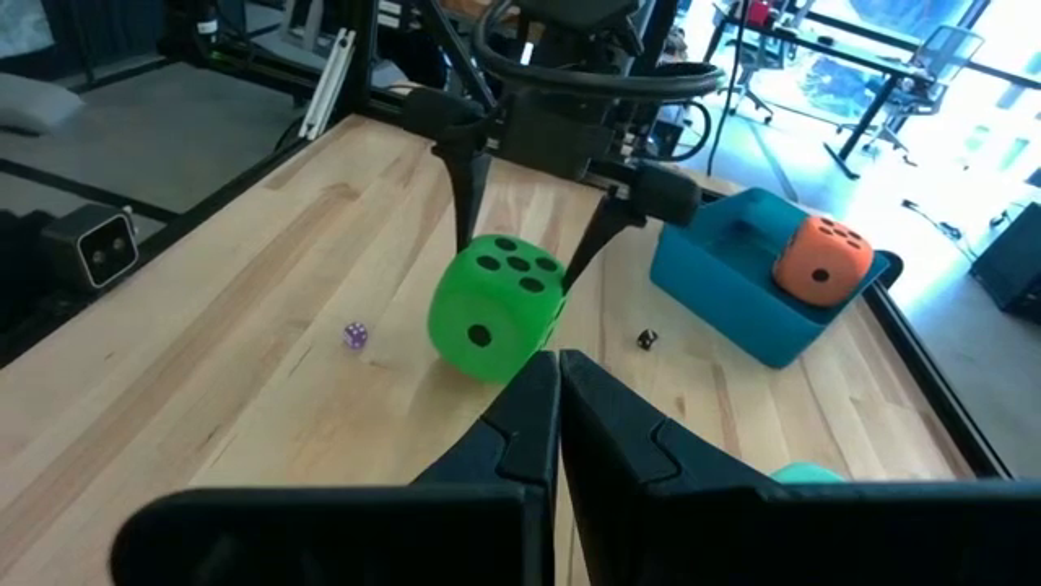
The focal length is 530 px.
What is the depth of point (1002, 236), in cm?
305.4
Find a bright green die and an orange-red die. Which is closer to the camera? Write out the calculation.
Bright green die: at (496, 306), depth: about 34.0 cm
Orange-red die: at (822, 267), depth: about 59.6 cm
Depths: 34.0 < 59.6
Answer: bright green die
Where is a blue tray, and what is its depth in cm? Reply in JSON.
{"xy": [745, 236], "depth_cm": 72.9}
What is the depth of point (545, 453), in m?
0.065
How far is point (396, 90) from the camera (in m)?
0.798
